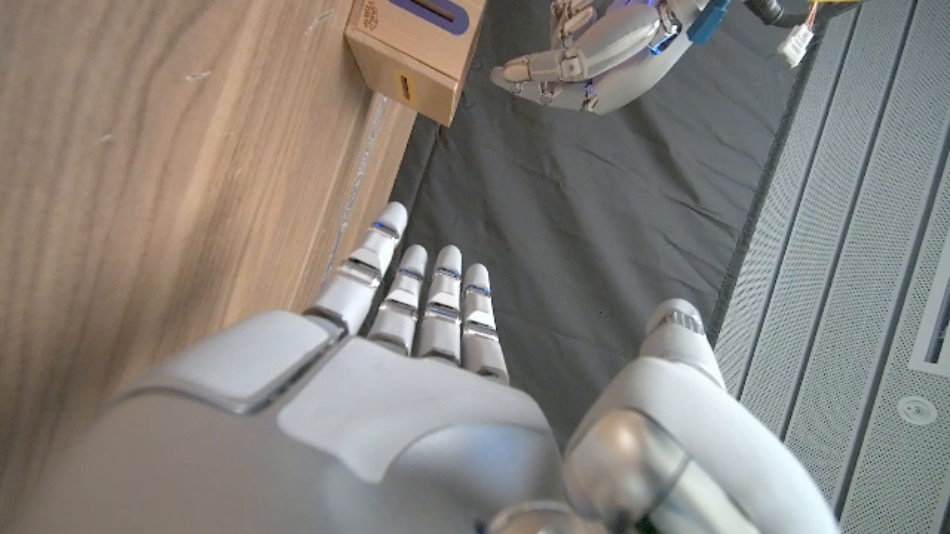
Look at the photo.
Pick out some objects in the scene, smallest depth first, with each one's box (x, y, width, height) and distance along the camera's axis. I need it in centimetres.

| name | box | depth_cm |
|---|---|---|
| wooden box | [346, 0, 139, 126] | 25.6 |
| black fabric sheet | [392, 0, 404, 446] | 75.0 |

